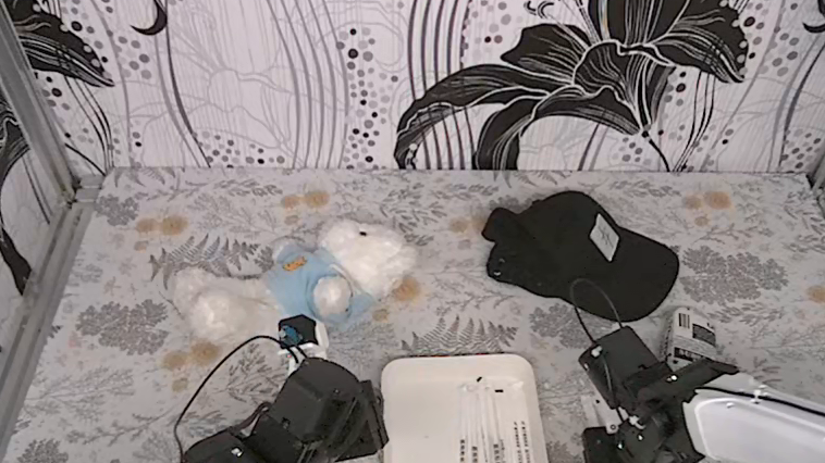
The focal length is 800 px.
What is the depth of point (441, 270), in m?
1.137
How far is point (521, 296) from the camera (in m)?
1.094
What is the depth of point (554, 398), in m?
0.999
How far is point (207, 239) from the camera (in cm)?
117.2
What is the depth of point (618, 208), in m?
1.205
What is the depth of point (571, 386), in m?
1.008
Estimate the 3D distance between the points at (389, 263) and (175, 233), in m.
0.363
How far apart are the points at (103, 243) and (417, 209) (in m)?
0.467
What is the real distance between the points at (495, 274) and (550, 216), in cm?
11.0
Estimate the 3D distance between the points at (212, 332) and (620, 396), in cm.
46.6
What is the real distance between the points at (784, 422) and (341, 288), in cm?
52.4
